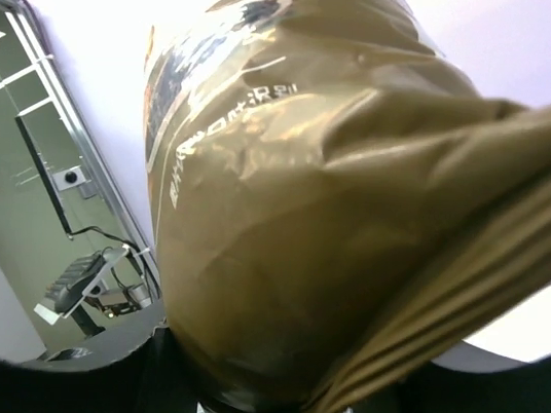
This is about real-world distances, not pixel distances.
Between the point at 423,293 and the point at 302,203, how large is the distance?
0.080 ft

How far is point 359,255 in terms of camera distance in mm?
67

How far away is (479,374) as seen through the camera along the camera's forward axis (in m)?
0.04

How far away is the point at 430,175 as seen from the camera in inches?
2.36

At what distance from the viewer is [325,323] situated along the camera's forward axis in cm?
7.4

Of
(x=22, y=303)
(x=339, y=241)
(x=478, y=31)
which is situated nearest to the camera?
(x=339, y=241)

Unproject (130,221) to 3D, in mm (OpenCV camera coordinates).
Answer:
(-310, 32, 857)

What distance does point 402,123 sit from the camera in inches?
2.57

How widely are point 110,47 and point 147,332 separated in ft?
2.80

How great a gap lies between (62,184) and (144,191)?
0.517ft

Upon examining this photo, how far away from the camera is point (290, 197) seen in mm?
68

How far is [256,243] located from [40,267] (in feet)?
9.46

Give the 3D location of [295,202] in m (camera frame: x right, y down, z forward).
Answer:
(0.003, -0.001, 0.068)

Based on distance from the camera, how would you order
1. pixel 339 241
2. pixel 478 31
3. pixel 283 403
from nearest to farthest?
pixel 339 241 → pixel 283 403 → pixel 478 31

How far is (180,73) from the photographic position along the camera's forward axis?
0.312 ft

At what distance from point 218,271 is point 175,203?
0.02 meters

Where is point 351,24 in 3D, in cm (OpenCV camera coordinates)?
(1.6, -3.8, 8.5)

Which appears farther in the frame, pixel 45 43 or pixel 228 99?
pixel 45 43

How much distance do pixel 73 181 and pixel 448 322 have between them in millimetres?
889

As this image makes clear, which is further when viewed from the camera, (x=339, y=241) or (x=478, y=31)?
(x=478, y=31)

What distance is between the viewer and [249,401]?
9.1 cm

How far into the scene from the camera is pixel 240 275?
0.249 ft

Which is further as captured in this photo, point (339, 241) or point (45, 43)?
point (45, 43)
